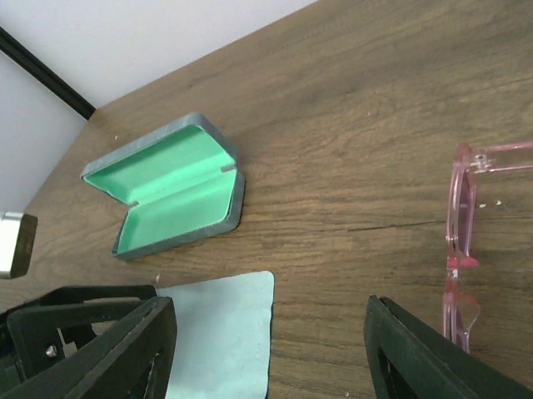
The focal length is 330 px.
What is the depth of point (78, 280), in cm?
38.8
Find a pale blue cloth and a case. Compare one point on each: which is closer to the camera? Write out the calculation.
Pale blue cloth: at (222, 313), depth ≈ 24.8 cm
Case: at (178, 179), depth ≈ 35.1 cm
Compare the depths: 24.8 < 35.1
Closer to the camera: pale blue cloth
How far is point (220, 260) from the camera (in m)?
0.282
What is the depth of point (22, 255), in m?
0.209
